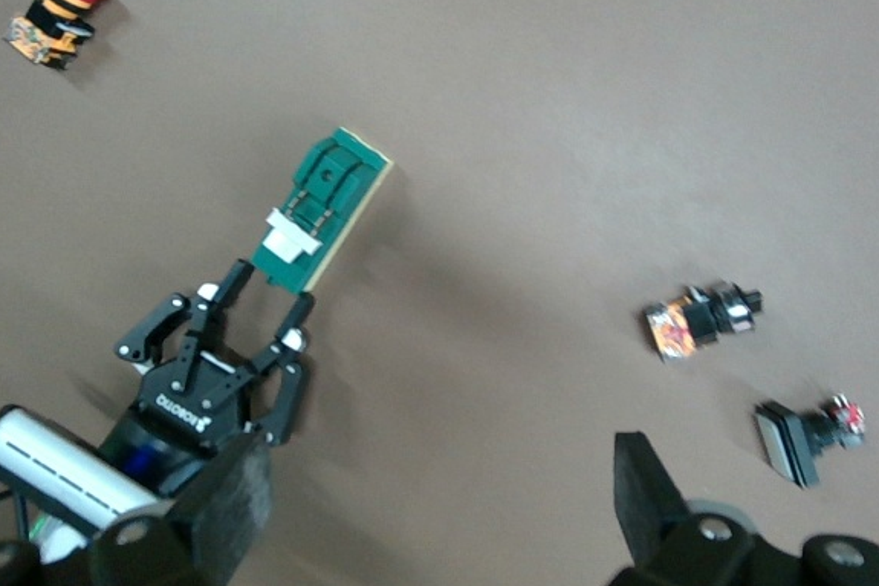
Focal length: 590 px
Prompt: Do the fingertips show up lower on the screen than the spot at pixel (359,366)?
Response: Yes

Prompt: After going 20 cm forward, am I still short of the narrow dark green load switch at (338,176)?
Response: Yes

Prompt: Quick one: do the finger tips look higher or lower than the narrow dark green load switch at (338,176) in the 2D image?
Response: Lower

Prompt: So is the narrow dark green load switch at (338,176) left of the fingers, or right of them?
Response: left

